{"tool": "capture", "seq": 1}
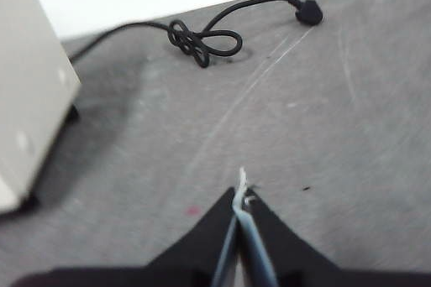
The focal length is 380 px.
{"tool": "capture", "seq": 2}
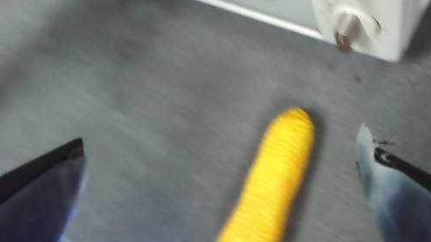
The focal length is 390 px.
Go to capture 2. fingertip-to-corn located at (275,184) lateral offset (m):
right: 0.039
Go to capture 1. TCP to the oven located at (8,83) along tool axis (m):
0.194
